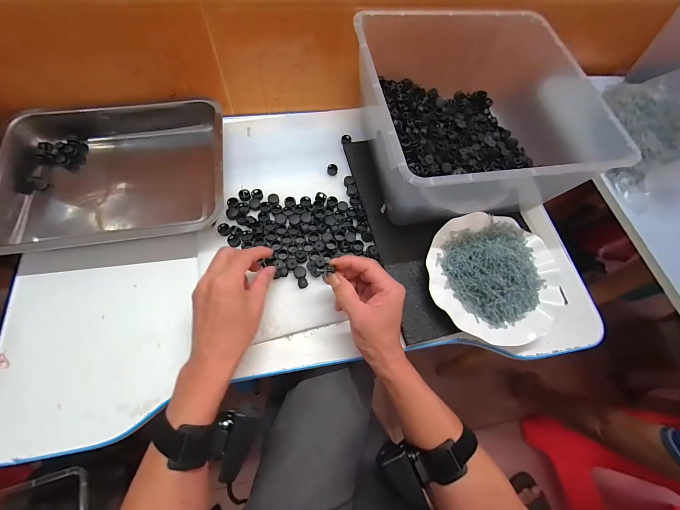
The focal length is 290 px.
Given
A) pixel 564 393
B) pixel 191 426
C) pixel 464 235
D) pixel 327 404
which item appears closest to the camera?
pixel 191 426

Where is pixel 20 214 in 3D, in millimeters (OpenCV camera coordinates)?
(-453, -58, 417)

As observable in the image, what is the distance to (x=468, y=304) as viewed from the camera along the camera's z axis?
39.2 cm

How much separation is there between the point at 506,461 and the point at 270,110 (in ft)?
4.07

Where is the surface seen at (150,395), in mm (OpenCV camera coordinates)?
(-224, 165, 347)

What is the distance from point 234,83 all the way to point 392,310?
17.55 inches

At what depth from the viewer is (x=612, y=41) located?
1.976 feet

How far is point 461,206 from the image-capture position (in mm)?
436

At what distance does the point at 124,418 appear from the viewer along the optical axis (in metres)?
0.33

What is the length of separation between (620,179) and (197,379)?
24.54 inches

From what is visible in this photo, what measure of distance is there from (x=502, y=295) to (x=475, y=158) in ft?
0.81

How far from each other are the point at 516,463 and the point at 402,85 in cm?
116.1

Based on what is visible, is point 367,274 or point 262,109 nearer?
point 367,274

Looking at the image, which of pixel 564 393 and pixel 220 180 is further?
pixel 564 393

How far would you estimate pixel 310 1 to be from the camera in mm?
407

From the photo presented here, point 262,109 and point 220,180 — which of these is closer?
point 220,180

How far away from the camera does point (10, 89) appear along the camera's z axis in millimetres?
434

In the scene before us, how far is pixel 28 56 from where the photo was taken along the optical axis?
1.348 ft

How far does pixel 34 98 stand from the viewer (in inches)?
17.68

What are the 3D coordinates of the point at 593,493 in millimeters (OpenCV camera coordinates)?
(611, 574, 707)

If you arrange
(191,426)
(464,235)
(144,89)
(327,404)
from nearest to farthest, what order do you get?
1. (191,426)
2. (327,404)
3. (464,235)
4. (144,89)

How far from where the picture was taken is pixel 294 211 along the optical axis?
443mm

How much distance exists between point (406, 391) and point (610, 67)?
77.4 centimetres
